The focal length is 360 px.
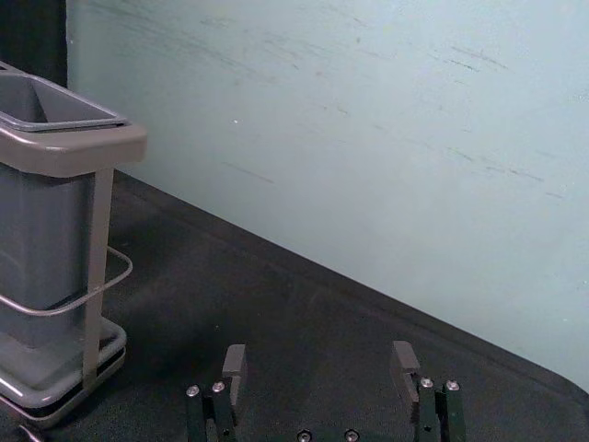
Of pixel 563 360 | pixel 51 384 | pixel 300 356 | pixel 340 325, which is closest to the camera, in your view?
pixel 51 384

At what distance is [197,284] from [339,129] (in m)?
0.436

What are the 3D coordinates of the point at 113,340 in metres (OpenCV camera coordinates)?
(-0.118, 0.078, 0.236)

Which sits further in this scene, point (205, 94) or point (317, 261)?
point (317, 261)

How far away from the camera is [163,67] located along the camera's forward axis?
726 millimetres

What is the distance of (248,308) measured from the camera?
0.331 metres

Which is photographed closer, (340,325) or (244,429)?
(244,429)

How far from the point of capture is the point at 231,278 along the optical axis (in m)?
0.359

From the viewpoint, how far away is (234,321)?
313mm

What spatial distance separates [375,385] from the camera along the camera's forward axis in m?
0.302

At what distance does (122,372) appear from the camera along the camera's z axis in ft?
0.802

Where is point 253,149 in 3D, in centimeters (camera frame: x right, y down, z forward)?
(-8.1, -14.5, 73.0)

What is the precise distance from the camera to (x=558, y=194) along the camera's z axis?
1.958 ft

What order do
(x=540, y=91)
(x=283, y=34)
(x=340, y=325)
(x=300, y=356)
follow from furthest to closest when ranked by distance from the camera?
(x=283, y=34) → (x=540, y=91) → (x=340, y=325) → (x=300, y=356)

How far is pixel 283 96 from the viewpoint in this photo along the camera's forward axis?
674 mm

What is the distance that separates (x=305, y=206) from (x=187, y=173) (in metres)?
0.274

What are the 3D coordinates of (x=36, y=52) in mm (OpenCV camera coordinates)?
(-523, -345, 729)

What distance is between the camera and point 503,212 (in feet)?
2.072

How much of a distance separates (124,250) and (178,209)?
10.0 cm

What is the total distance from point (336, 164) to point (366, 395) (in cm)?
47.2

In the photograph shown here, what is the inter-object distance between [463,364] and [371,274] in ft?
1.309

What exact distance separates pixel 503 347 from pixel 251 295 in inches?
24.65

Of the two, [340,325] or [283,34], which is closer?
[340,325]
